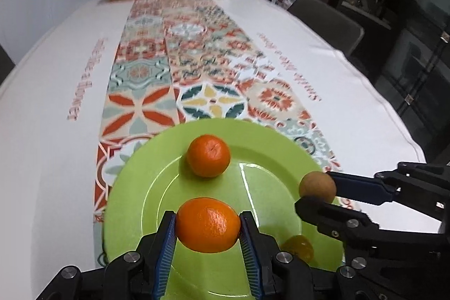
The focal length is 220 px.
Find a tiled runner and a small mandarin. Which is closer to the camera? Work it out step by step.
Tiled runner: at (174, 70), depth ~ 32.7 cm
Small mandarin: at (208, 155), depth ~ 19.1 cm
Comparison: 19.1 < 32.7
Closer to the camera: small mandarin
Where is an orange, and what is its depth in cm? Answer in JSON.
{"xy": [208, 225], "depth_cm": 10.3}
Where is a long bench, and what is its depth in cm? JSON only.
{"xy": [34, 141], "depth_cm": 22.5}
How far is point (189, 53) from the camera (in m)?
0.368
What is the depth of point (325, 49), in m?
0.483
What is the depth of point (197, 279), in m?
0.158
